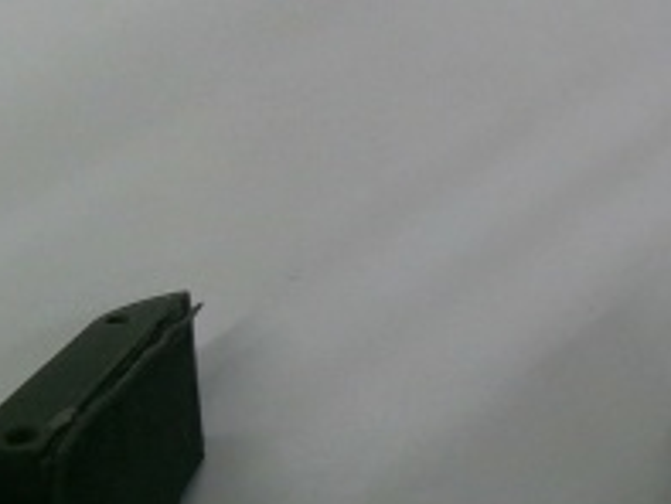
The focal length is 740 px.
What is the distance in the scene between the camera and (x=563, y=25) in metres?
0.130

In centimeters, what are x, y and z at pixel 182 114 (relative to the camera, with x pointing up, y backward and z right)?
(2.2, -12.3, -2.4)

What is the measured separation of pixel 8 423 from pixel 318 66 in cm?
8.0

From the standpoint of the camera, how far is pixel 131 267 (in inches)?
4.43

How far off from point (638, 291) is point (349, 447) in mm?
50

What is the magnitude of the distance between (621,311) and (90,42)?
0.096 metres

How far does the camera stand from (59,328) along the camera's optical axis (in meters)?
0.109

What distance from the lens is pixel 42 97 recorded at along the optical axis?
0.124 metres

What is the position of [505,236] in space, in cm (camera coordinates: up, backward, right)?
(0.2, -11.4, 2.7)

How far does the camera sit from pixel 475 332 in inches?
4.24

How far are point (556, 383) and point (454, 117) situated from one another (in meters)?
0.047

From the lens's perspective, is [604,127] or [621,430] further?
[604,127]

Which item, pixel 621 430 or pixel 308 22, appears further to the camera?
pixel 308 22

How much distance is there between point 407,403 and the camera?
104 millimetres

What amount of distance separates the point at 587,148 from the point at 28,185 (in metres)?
0.088

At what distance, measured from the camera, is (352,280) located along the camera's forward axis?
0.365 feet

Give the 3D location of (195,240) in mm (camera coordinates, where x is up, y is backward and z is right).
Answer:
(2, -114, -21)

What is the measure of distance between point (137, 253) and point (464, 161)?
53 mm

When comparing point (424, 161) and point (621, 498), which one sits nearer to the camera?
point (621, 498)

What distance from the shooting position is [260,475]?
100 mm

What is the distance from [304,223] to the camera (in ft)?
0.377
